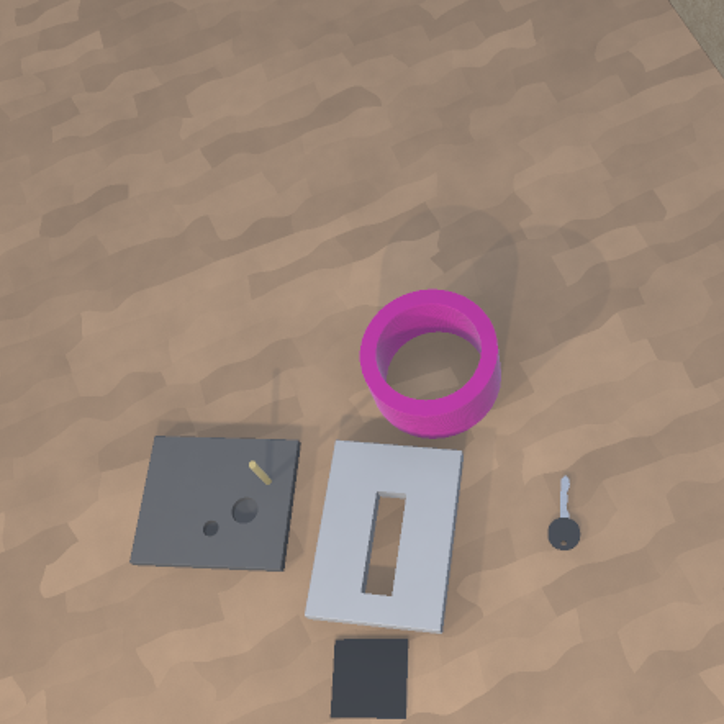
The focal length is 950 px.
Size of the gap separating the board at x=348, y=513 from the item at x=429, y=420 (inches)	0.5
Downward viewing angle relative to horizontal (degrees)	64
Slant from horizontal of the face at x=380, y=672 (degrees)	0
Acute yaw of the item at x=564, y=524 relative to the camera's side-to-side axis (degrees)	88
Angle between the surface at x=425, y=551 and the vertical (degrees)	90
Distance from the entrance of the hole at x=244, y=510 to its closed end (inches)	0.2
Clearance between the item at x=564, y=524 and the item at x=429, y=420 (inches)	2.9
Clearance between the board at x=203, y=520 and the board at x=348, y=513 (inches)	0.9
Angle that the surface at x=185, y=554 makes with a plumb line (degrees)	90
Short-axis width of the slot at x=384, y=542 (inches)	0.9
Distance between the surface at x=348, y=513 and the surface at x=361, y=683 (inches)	4.5
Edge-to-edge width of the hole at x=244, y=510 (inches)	0.8
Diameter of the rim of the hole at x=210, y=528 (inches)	0.5
